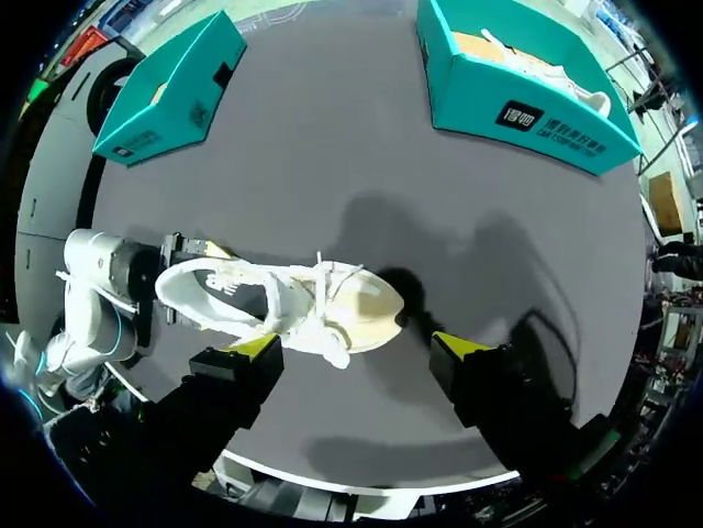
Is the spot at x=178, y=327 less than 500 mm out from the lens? yes
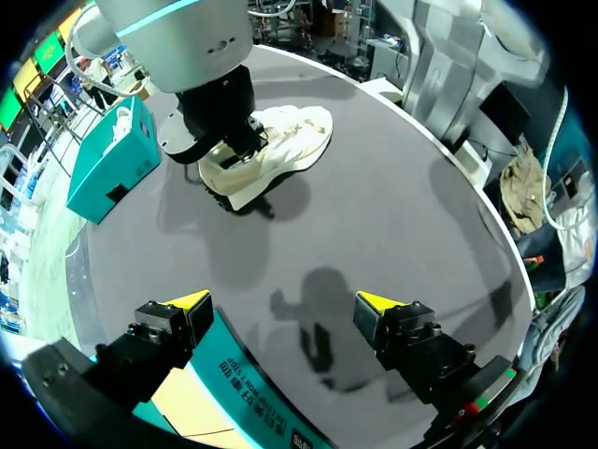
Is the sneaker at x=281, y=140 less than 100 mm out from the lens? no
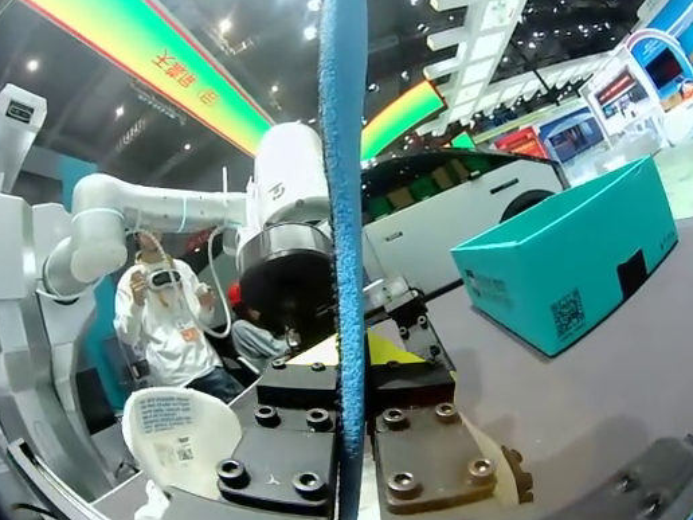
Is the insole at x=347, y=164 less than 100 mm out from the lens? yes
